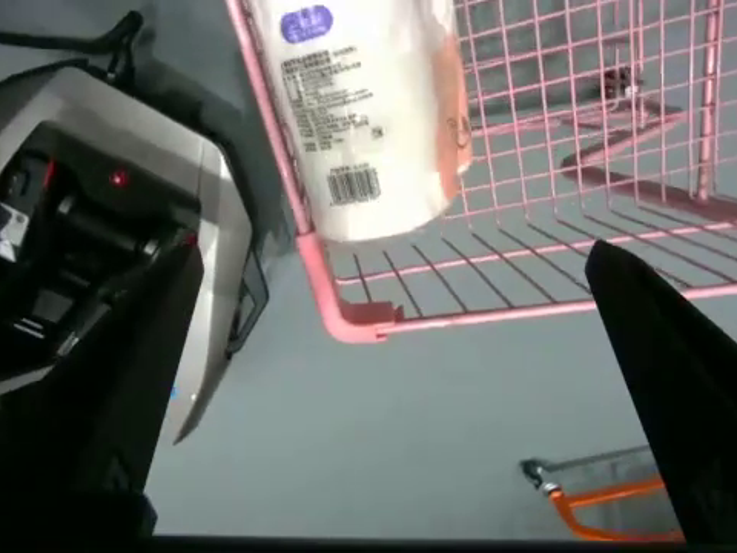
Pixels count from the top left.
**Question:** Quick one: depth of the white pack near (355, 114)? Answer in m. Digits only.
**Answer:** 0.243

**Question:** what is distance of pixel (290, 443) to the camera
Answer in m. Digits only.
**Answer:** 1.322

**Question:** Range to pixel (223, 492)? Answer in m. Digits only.
**Answer:** 1.392

**Question:** Compute the depth of pixel (102, 40) in camera coordinates. Answer in m. Digits only.
**Answer:** 0.859

**Question:** What is the distance between the camera and pixel (547, 358)? Answer in m. Digits only.
**Answer:** 1.243

**Question:** Is it pixel (363, 440) or pixel (479, 192) that's farther from the camera?
**Answer:** pixel (363, 440)

